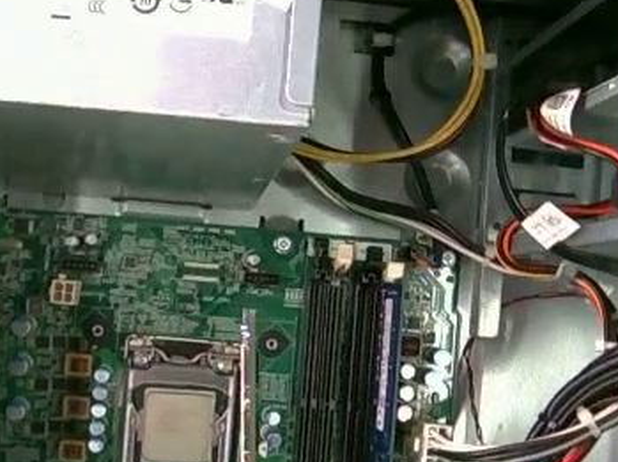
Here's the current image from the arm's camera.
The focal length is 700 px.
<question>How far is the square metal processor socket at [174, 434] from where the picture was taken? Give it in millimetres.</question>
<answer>284 mm</answer>
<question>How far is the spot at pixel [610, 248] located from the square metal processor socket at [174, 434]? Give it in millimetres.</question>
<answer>178 mm</answer>
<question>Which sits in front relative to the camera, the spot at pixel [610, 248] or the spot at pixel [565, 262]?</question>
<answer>the spot at pixel [610, 248]</answer>
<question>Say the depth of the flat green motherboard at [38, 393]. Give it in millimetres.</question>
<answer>282 mm</answer>
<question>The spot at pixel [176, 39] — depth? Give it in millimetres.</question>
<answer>165 mm</answer>
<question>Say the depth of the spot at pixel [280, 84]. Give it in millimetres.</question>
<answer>168 mm</answer>
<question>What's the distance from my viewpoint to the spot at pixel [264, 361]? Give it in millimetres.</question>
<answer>300 mm</answer>
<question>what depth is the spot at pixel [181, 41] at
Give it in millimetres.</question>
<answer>165 mm</answer>
